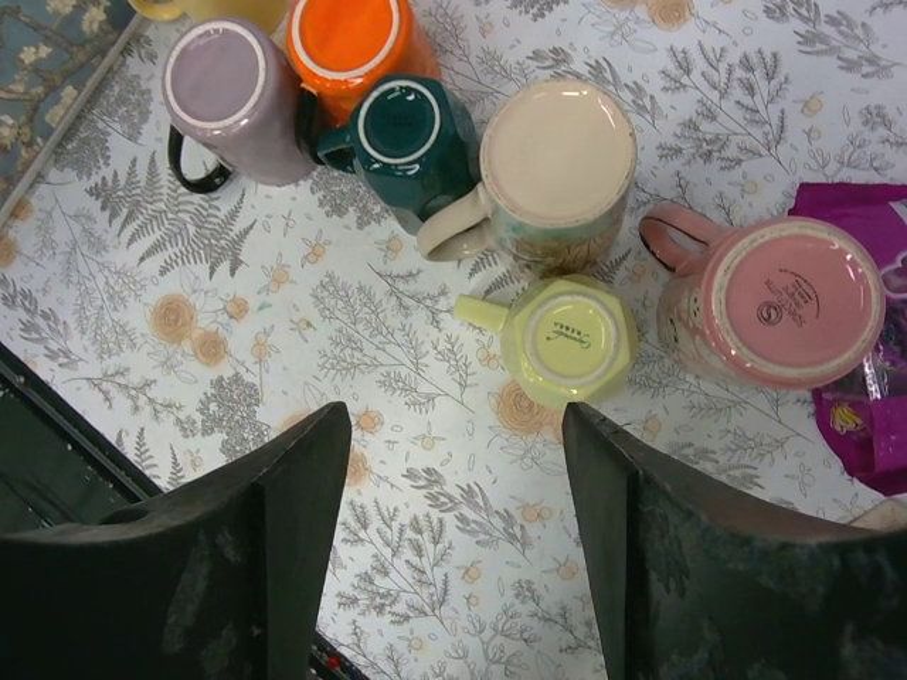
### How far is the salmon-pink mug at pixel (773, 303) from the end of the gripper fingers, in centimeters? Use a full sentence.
Measured at the fingertips, my distance to the salmon-pink mug at pixel (773, 303) is 20.2 centimeters.

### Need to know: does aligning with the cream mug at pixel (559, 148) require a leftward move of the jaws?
No.

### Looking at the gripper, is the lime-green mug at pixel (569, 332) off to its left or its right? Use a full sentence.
With respect to the fingers, the lime-green mug at pixel (569, 332) is located on the right.

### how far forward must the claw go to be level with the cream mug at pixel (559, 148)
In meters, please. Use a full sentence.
The forward offset of the cream mug at pixel (559, 148) from the gripper's fingertips along the gripper's axis is 0.161 meters.

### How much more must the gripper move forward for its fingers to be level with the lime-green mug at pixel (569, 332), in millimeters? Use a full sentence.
The approach depth from the fingertips to the lime-green mug at pixel (569, 332) is about 111 millimeters.

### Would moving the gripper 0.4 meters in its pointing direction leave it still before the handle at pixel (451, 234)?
No.

